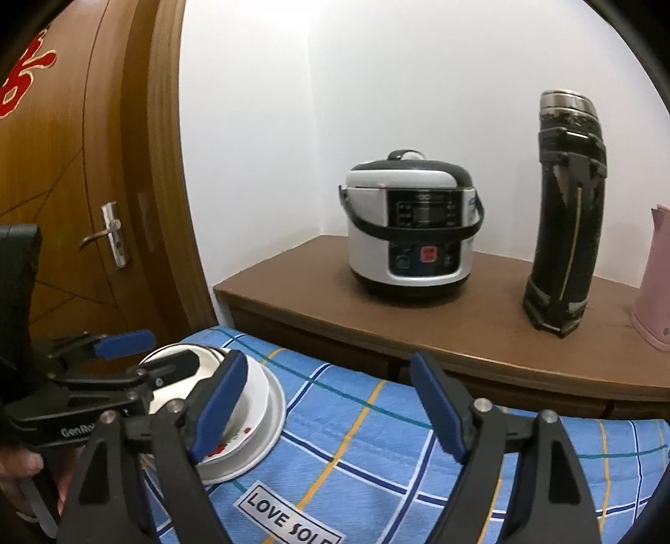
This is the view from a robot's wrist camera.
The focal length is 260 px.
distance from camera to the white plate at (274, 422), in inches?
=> 9.2 inches
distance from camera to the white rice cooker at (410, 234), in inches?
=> 12.1 inches
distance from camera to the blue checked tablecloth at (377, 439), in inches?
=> 8.5 inches
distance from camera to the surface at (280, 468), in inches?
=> 7.5 inches
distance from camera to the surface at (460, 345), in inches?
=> 10.5 inches
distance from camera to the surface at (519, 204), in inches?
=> 17.7 inches
